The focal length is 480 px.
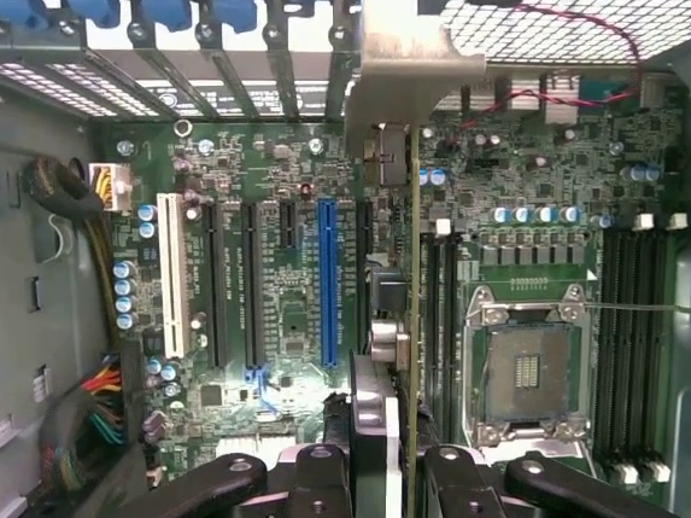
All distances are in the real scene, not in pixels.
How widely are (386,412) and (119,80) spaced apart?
0.511ft

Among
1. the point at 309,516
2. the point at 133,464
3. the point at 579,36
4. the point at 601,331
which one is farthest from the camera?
the point at 601,331

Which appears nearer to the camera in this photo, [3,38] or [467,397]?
[3,38]

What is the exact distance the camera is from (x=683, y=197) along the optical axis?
0.884 feet

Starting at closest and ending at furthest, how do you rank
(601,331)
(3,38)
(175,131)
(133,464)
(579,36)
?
(3,38) → (579,36) → (133,464) → (175,131) → (601,331)

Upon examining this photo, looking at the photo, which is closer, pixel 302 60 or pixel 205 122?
pixel 302 60

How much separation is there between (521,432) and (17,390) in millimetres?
252

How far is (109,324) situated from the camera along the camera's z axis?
257mm

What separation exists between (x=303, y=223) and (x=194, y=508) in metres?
0.19

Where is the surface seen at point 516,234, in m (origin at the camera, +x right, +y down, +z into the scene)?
(0.097, -0.014, 0.268)

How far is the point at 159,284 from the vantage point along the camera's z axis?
0.26 meters

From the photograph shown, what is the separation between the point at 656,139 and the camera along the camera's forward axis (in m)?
0.27

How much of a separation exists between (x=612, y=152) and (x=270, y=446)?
255mm

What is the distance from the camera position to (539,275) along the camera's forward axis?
0.27 metres

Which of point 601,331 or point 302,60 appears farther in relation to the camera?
point 601,331

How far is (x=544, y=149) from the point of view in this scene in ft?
0.87

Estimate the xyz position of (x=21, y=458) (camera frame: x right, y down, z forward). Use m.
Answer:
(-0.127, 0.078, 0.184)

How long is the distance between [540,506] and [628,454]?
23.8 centimetres

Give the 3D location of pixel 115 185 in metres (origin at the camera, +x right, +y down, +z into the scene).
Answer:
(-0.112, -0.036, 0.232)

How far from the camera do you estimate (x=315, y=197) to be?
26.0cm

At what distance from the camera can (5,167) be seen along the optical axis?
18.1cm

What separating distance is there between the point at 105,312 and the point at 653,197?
31.6cm

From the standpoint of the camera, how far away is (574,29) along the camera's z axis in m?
0.18
